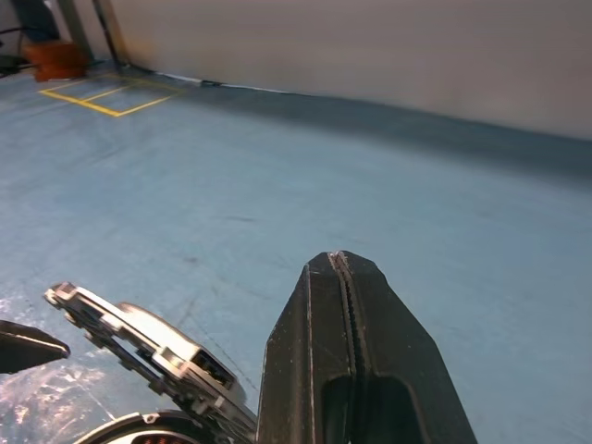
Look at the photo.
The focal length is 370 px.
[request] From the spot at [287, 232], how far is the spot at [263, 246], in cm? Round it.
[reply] 3 cm
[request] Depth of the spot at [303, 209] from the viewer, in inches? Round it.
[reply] 14 in
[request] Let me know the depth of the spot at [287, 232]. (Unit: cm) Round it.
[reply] 32 cm
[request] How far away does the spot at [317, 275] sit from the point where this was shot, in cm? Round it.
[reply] 8 cm
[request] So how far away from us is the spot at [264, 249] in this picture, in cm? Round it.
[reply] 30 cm
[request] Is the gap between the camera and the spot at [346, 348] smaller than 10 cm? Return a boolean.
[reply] true
